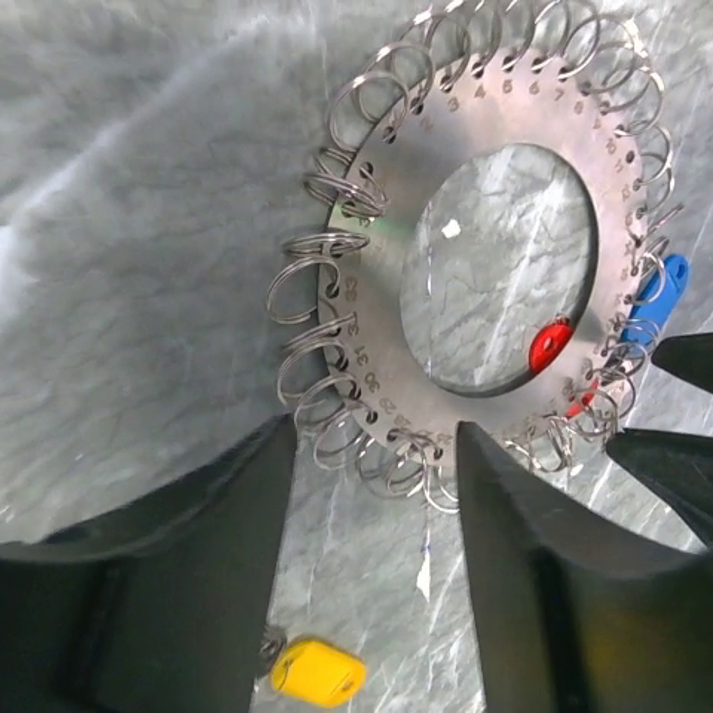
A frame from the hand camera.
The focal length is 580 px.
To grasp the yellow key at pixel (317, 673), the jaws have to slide left.
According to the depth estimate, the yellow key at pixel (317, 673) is 21.4 cm from the camera.
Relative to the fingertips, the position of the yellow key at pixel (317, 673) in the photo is lower.
